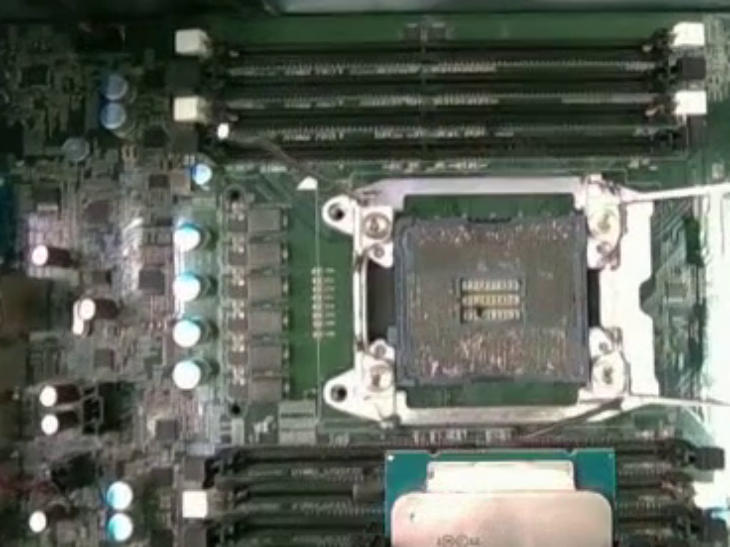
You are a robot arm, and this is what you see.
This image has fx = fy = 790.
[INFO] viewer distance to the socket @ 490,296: 240 mm
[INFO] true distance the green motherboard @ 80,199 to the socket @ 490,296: 132 mm
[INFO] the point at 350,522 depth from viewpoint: 242 mm
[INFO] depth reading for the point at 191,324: 244 mm
